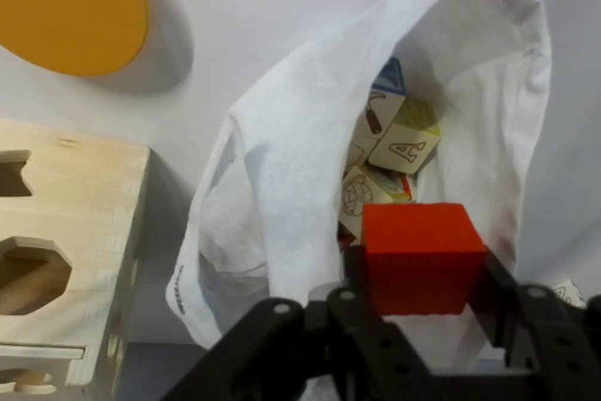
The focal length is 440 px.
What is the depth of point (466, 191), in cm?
20.8
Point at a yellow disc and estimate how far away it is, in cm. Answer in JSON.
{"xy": [65, 29], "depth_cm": 18.5}
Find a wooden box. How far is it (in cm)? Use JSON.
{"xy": [89, 179], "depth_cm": 23.6}
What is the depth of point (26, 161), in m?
0.24
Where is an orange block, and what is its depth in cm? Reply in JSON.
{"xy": [424, 258], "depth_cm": 14.7}
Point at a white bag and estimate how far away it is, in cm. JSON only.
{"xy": [299, 179], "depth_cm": 16.4}
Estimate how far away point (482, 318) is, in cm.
14.9
